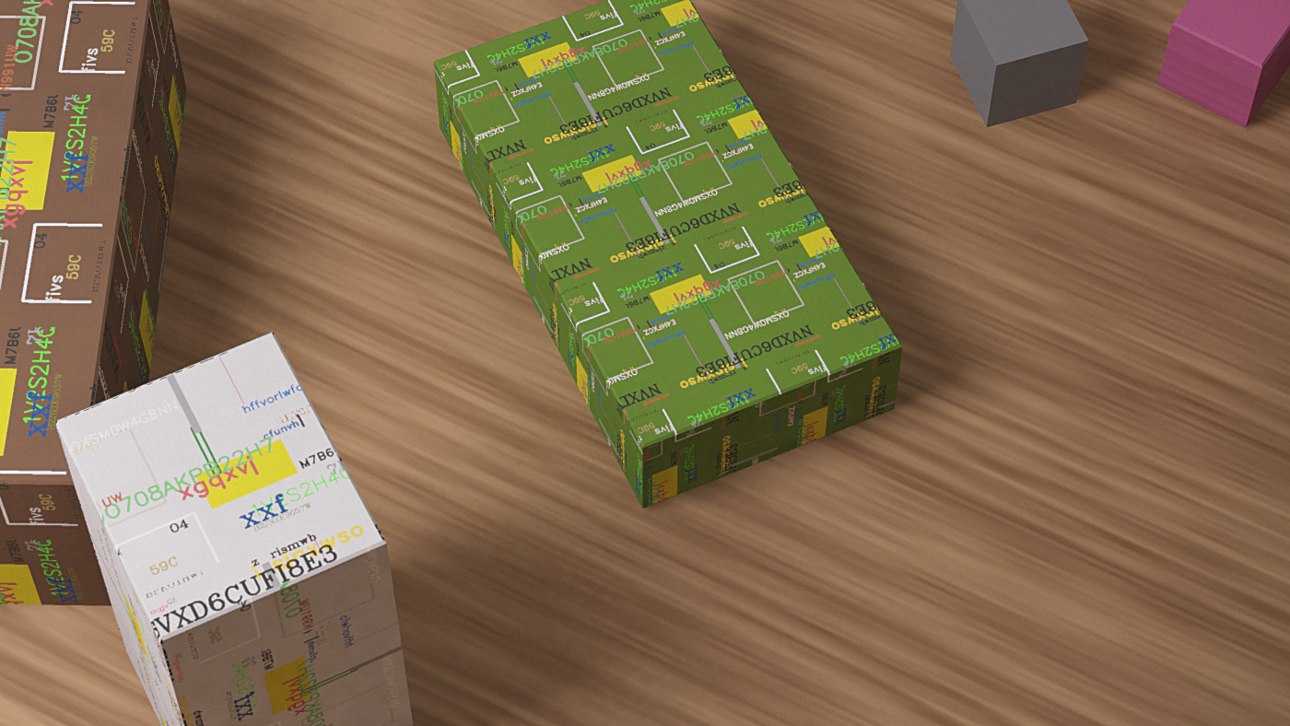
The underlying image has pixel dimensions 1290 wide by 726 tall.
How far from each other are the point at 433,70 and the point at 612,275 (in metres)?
0.14

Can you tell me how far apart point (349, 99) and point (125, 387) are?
157mm

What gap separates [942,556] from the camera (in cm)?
92.3

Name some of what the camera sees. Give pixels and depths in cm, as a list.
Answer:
- box [665,242]: 94.3 cm

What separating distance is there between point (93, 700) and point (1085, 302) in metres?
0.35

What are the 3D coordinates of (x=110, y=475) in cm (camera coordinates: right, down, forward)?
(-14.3, 3.0, 78.3)

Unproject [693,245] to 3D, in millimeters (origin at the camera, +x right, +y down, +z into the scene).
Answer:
(16, -38, 942)

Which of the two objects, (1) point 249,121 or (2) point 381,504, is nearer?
(2) point 381,504

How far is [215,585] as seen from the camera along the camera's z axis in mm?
764

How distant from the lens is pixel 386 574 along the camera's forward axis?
0.79m

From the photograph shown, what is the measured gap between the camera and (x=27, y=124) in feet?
3.03

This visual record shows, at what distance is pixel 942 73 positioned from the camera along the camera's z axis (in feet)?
3.38

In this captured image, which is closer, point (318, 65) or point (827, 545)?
point (827, 545)

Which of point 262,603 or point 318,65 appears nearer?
point 262,603

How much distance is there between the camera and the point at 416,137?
1014 mm

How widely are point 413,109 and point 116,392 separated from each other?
174mm

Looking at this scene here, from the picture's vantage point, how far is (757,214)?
949 mm

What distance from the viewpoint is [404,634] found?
2.976 feet
